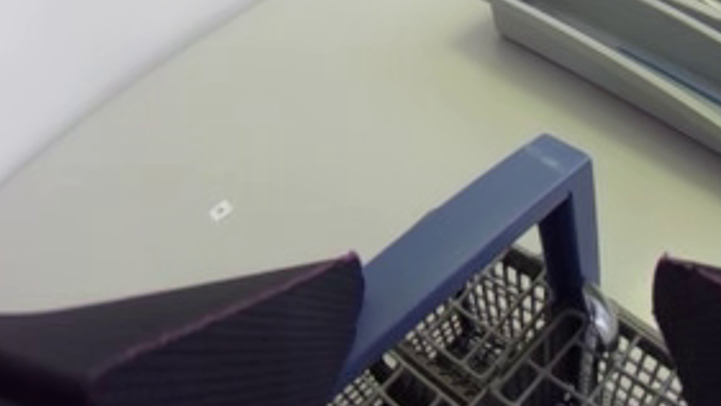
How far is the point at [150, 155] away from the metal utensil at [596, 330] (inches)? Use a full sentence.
Measured in 3D, the distance from the point at [150, 155] to the metal utensil at [596, 330] is 17.9 inches.
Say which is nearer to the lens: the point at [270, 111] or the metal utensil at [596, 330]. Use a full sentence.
Of the two, the point at [270, 111] and the metal utensil at [596, 330], the one nearest the camera is the metal utensil at [596, 330].
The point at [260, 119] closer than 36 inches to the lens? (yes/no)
yes
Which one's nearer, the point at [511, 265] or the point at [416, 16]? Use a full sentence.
Looking at the point at [511, 265] and the point at [416, 16], what sits nearer the lens is the point at [511, 265].
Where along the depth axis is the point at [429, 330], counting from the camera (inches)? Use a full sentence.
The range from the camera to the point at [429, 330] is 8.7 inches.
